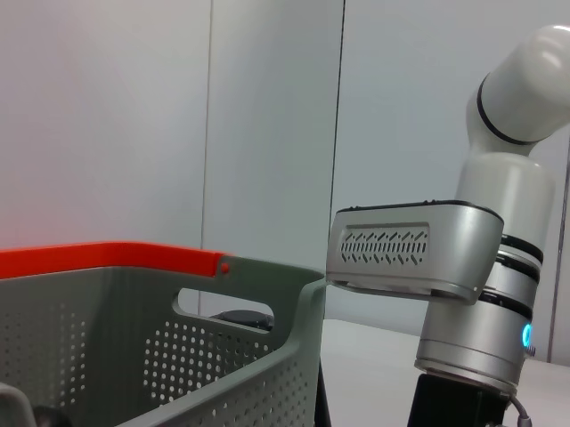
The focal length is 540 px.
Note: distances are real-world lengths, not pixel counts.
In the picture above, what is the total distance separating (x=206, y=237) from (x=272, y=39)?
0.314 metres

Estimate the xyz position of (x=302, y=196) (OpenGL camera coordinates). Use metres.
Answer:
(0.040, 0.035, -0.913)

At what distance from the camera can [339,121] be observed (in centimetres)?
99.4

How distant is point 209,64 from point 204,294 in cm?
29.4

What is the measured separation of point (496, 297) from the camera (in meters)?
0.338

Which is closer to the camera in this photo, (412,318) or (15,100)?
(15,100)

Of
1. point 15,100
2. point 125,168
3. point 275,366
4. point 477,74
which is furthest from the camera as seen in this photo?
point 477,74

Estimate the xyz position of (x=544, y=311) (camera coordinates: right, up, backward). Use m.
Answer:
(0.403, -0.144, -0.831)

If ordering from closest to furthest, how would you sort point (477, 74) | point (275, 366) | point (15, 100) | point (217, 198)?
1. point (275, 366)
2. point (15, 100)
3. point (217, 198)
4. point (477, 74)

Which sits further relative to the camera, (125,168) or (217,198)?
(217,198)

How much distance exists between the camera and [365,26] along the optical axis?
38.07 inches

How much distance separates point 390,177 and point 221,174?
0.359 meters

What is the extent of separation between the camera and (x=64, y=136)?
1.673 feet

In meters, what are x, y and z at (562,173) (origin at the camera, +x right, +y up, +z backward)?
(0.426, 0.065, -0.824)

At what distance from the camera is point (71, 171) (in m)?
0.519

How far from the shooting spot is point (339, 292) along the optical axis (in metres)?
1.002

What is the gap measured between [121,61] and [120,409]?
0.347 meters

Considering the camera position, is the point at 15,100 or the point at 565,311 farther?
the point at 565,311

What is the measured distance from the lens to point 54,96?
0.497 meters

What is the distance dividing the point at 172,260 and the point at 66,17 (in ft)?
0.799

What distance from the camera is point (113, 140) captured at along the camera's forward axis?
559mm

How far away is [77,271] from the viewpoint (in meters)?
0.498

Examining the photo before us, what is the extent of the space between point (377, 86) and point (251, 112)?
0.297 metres
